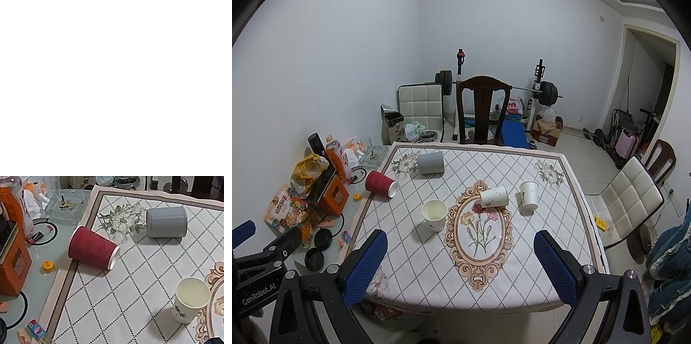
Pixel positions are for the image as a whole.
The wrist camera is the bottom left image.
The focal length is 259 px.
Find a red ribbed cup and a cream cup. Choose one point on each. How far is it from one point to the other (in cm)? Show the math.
Red ribbed cup: pixel (93, 248), depth ≈ 61.1 cm
Cream cup: pixel (191, 299), depth ≈ 47.8 cm
Difference across the image ≈ 22.1 cm
Depth difference = 61.1 - 47.8 = 13.3 cm
Total distance = sqrt(difference across the image^2 + depth difference^2) = sqrt(22.1^2 + 13.3^2) = 25.8 cm
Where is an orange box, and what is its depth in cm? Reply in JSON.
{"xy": [5, 265], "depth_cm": 53.7}
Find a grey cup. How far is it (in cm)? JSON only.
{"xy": [166, 221], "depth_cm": 65.7}
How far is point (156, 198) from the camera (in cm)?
83.3
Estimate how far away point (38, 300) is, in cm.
61.0
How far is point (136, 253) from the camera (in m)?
0.680
